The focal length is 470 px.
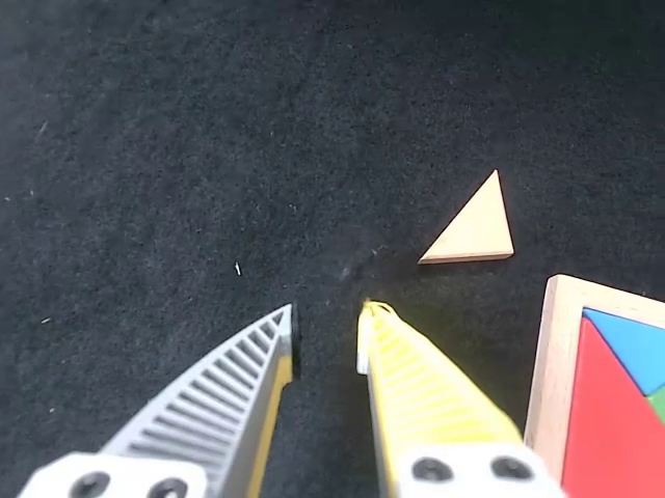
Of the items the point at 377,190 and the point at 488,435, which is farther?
the point at 377,190

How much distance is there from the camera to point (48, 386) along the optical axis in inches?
6.25

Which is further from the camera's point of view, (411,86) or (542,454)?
(411,86)

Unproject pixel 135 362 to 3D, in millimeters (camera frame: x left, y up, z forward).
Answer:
(64, -41, 163)

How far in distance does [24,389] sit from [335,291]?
11.0 centimetres

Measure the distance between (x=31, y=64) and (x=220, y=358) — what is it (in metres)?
0.165

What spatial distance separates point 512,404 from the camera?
164 millimetres

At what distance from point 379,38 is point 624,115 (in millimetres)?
109

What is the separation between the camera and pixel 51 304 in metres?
0.166

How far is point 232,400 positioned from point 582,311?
134 mm

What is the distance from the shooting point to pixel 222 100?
194mm

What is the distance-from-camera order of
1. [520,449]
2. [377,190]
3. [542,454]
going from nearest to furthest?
[520,449] → [542,454] → [377,190]

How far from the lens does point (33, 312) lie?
6.50 inches

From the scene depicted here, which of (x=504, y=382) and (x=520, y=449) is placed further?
(x=504, y=382)

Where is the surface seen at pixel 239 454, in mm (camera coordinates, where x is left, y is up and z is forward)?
(14, -37, 83)

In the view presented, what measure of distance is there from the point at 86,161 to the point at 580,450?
203 mm

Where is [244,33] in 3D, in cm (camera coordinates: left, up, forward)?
(3.3, 9.0, 20.4)

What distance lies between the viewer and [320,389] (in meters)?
0.163

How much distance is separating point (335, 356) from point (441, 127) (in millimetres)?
103

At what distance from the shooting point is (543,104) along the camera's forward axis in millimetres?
200

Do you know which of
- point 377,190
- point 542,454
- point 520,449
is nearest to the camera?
point 520,449

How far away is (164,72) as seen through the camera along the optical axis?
196 mm

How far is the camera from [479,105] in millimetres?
199
